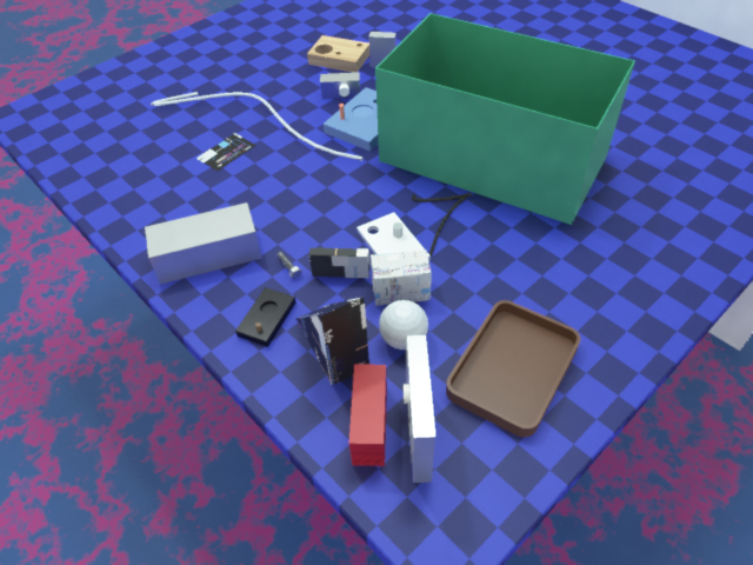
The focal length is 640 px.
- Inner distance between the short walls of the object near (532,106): 12.5 inches
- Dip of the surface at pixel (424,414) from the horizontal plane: 0 degrees
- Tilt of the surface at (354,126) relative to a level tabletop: 0 degrees
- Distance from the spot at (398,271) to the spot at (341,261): 3.4 inches
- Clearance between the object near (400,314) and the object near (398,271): 1.1 inches
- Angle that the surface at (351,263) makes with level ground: 90 degrees
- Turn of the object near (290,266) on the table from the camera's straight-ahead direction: 33 degrees
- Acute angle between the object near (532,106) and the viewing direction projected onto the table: 58 degrees
